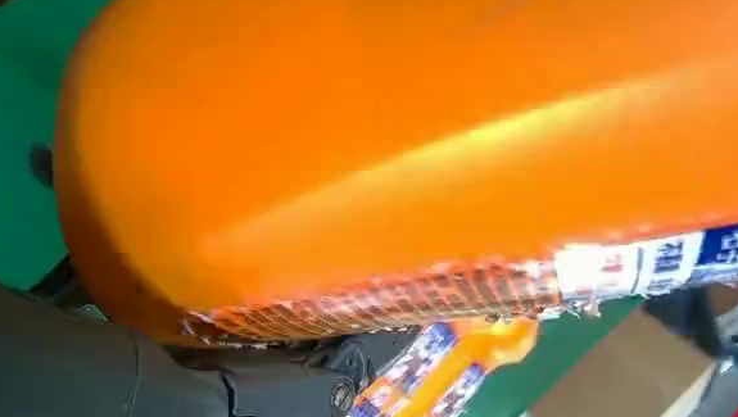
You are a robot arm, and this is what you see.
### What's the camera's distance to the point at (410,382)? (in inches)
Depth: 14.8 inches.

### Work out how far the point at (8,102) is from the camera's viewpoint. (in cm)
About 17.4 centimetres.

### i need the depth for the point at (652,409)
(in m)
The camera is 0.762 metres from the point at (652,409).

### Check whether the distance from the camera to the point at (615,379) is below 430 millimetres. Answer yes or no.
No

